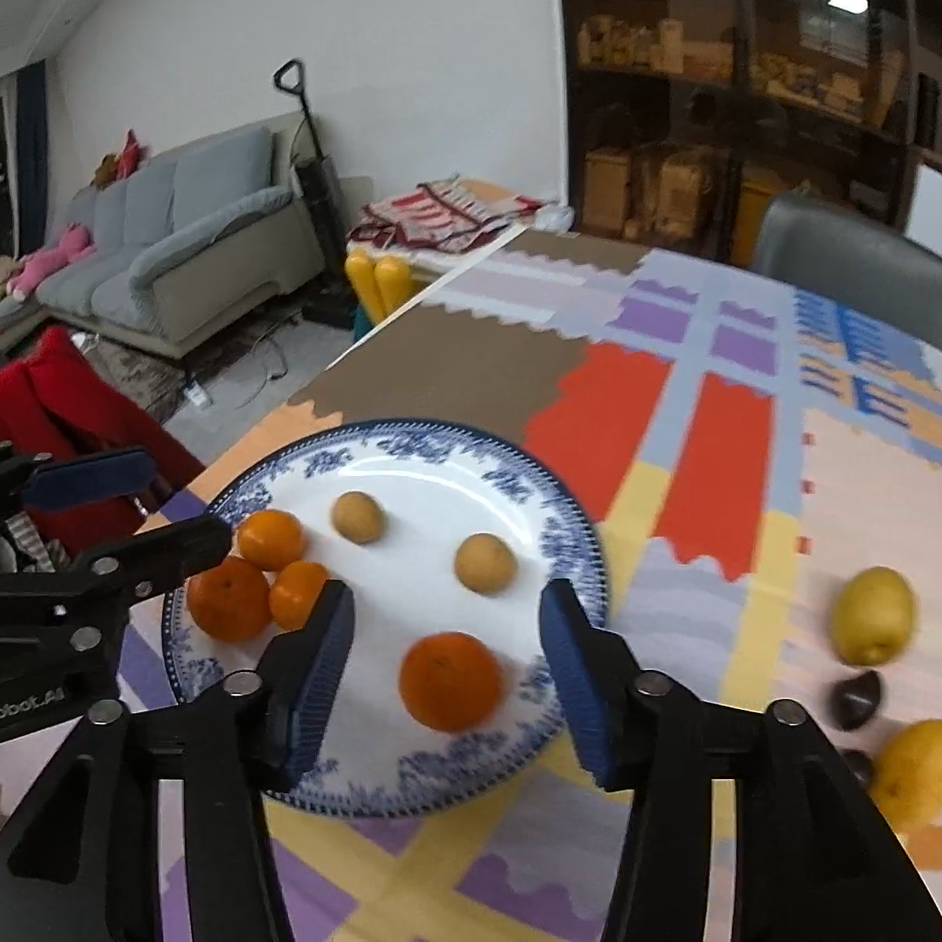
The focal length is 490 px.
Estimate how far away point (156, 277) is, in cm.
130.8
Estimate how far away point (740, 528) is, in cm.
22.6
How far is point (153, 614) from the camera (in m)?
0.219
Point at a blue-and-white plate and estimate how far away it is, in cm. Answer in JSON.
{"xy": [445, 482], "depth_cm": 26.2}
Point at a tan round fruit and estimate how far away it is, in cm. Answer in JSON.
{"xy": [485, 563], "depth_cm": 20.4}
